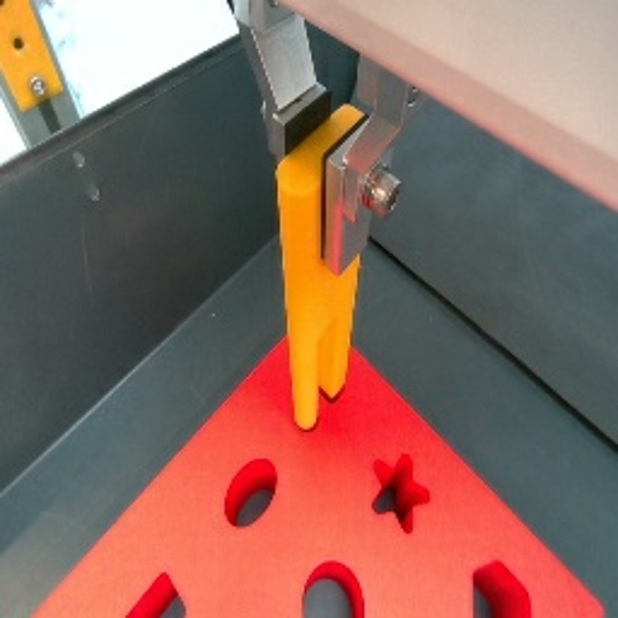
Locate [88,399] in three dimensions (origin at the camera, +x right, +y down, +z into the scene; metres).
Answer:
(-0.174, 0.056, 0.305)

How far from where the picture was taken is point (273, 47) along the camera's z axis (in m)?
0.113

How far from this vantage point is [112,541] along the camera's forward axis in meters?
0.219

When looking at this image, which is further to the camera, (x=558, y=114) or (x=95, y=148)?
(x=95, y=148)

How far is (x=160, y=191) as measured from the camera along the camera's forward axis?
299 mm

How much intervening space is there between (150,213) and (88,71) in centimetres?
10.4

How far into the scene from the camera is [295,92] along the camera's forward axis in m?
0.123

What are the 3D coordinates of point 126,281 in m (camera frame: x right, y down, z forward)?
(-0.141, -0.017, 0.301)

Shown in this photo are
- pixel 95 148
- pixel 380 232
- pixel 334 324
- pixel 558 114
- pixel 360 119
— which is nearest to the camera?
pixel 558 114

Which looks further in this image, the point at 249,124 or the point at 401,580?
the point at 249,124

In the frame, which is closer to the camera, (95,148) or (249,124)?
(95,148)

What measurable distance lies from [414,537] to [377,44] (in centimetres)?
21.2

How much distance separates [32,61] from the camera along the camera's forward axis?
255mm

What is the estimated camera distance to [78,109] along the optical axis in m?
0.293

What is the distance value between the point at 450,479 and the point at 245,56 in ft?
0.953

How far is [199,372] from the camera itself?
32.8 centimetres

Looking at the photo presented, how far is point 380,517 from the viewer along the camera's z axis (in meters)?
0.229

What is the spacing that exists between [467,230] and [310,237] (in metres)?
0.264

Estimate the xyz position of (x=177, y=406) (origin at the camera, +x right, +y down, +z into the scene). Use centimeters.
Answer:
(-10.4, 6.1, 31.3)

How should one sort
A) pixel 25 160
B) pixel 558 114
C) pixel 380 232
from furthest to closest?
1. pixel 380 232
2. pixel 25 160
3. pixel 558 114

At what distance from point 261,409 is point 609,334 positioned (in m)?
0.277

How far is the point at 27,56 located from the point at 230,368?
0.221 m

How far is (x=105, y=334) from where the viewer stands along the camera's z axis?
0.300 m
